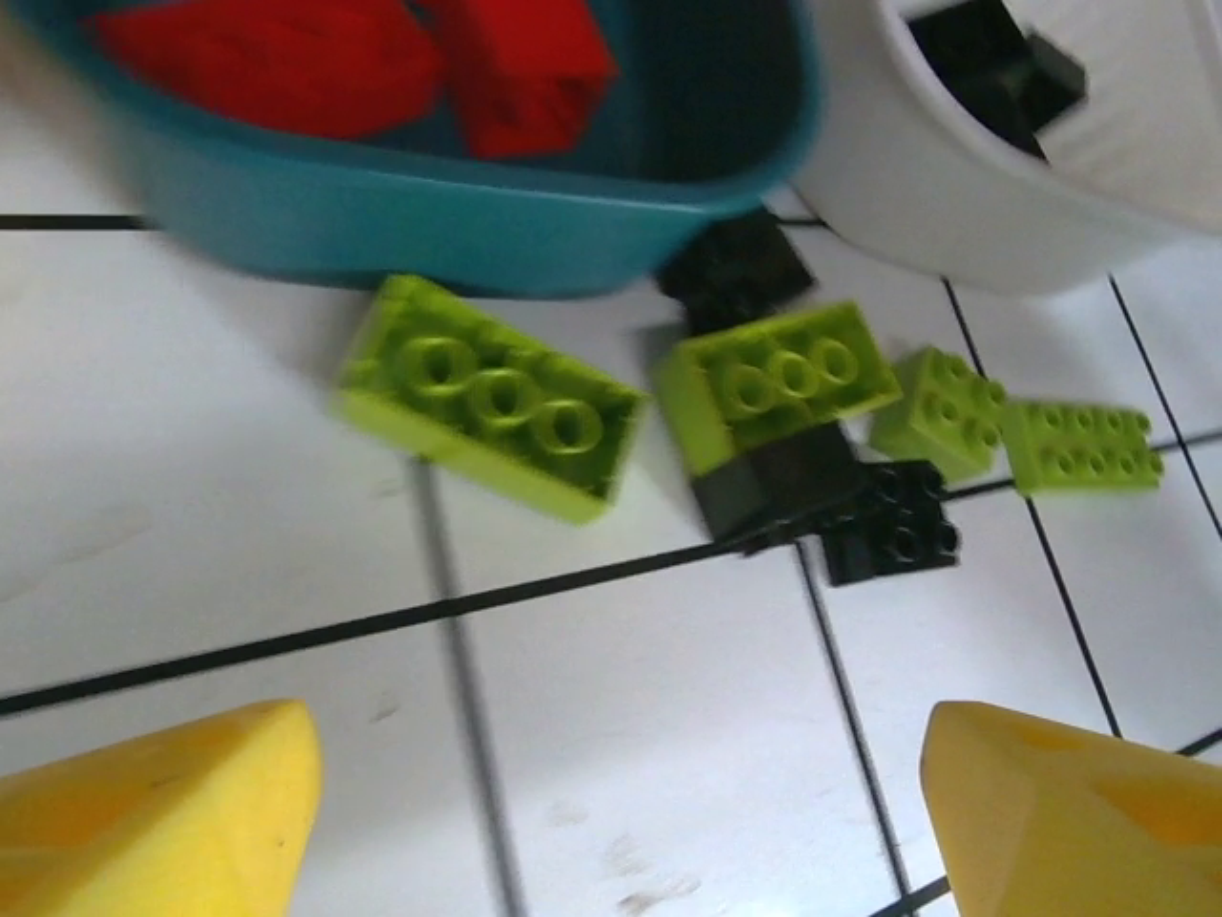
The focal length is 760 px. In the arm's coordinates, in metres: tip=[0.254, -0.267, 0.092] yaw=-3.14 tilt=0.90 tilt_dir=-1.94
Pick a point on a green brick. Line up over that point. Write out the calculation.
Green brick: at (443, 381)
Where the gripper would land: (459, 739)
Gap right in the picture ≈ -0.013 m
Gap up in the picture ≈ 0.074 m
Picture right, in the arm's axes = (cos(yaw), sin(yaw)) = (cos(-3.14), sin(-3.14)) = (-1.000, -0.002)
Picture up, in the arm's axes = (-sin(yaw), cos(yaw)) = (0.002, -1.000)
Move = gap right × picture right + gap up × picture up = -0.013 × (-1.000, -0.002) + 0.074 × (0.002, -1.000) = (0.013, -0.074) m
Goal = tip + move = (0.254, -0.267) + (0.013, -0.074) = (0.267, -0.341) m
Length of the move = √(0.013² + (-0.074)²) = 0.075 m
Lined up to begin with (within 0.02 m)? 0.075 ≥ 0.02, so no
